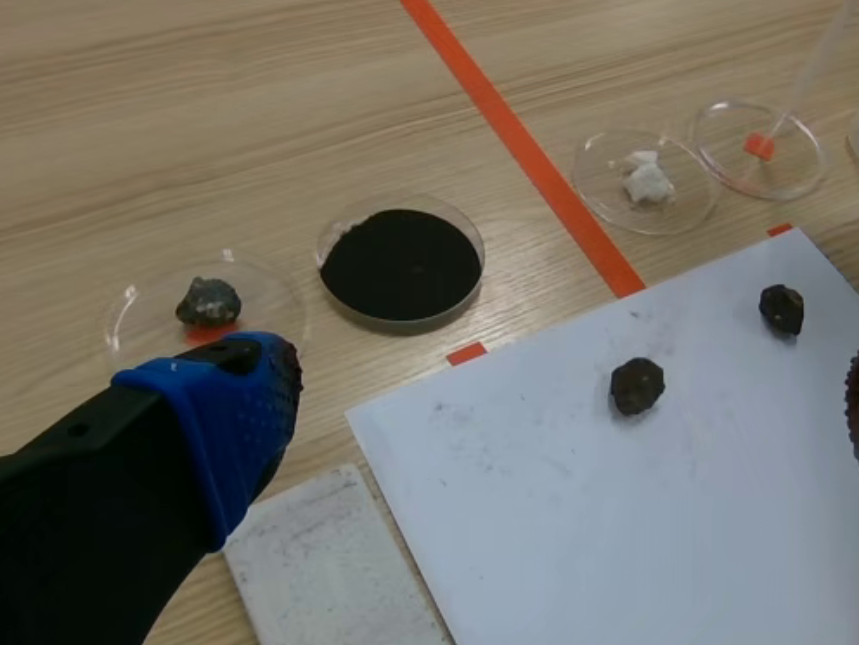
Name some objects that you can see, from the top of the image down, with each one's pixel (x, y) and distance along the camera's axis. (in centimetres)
petri dish: [721, 132]; 46.3 cm
small orange block: [761, 146]; 45.6 cm
petri dish: [600, 169]; 42.9 cm
white chunk: [646, 184]; 41.1 cm
black powder: [393, 264]; 36.6 cm
dark brown rock: [206, 302]; 32.1 cm
dark brown rock: [780, 306]; 37.1 cm
petri dish: [141, 326]; 33.2 cm
small orange block: [196, 337]; 33.1 cm
dark brown rock: [636, 385]; 33.2 cm

